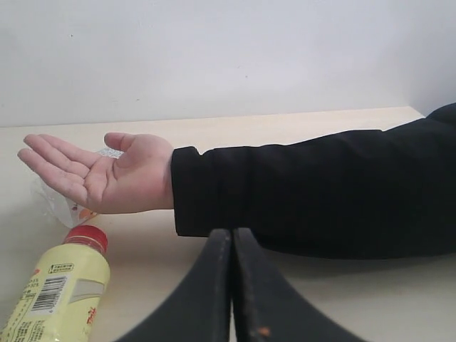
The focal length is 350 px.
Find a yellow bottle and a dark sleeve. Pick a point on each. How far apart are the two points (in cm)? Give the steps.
Yellow bottle: at (55, 308), depth ≈ 25.6 cm
Dark sleeve: at (353, 194), depth ≈ 28.6 cm
Difference in the image plane ≈ 24.0 cm
Depth difference = 28.6 − 25.6 = 3.0 cm
Distance = √(difference in the image plane² + depth difference²) = √(24.0² + 3.0²) = 24.2 cm
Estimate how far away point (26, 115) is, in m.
0.68
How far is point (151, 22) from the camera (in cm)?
60.4
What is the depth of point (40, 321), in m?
0.24
